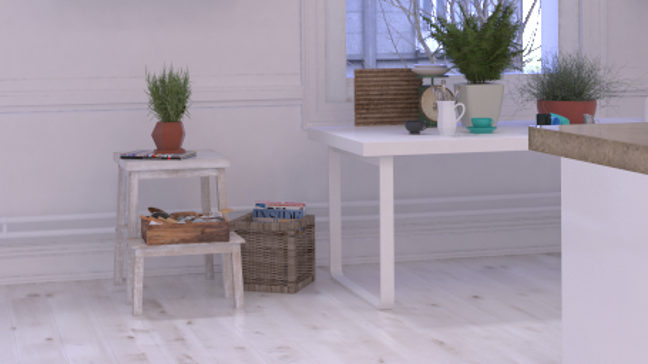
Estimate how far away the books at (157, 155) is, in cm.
486.6
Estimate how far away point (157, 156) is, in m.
4.861
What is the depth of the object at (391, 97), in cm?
525.0
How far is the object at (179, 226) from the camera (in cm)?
465.6
